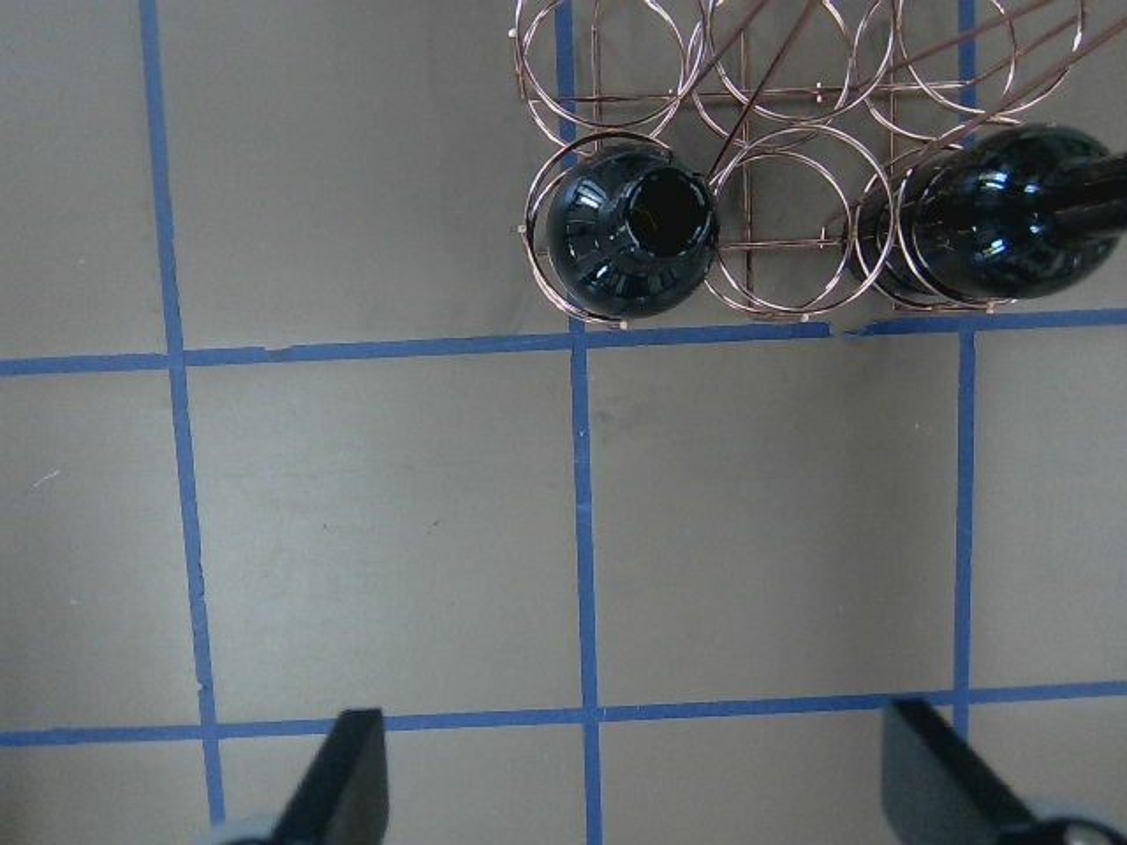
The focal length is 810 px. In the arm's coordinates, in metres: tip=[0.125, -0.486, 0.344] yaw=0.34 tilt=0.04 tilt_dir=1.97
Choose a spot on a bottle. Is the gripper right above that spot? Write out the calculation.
Bottle: pixel (1015, 215)
Spot straight below the gripper: (590, 485)
Offset right in the picture ≈ 0.163 m
Offset up in the picture ≈ 0.128 m
Picture right, in the arm's axes = (cos(yaw), sin(yaw)) = (cos(0.34), sin(0.34)) = (0.943, 0.333)
Picture up, in the arm's axes = (-sin(yaw), cos(yaw)) = (-0.333, 0.943)
Move = offset right · picture right + offset up · picture up = 0.163 · (0.943, 0.333) + 0.128 · (-0.333, 0.943) = (0.111, 0.175) m
New position = tip + move = (0.125, -0.486) + (0.111, 0.175) = (0.236, -0.311) m
Length of the move = √(0.111² + 0.175²) = 0.207 m
Lined up (within 0.02 m)? 0.207 ≥ 0.02, so no
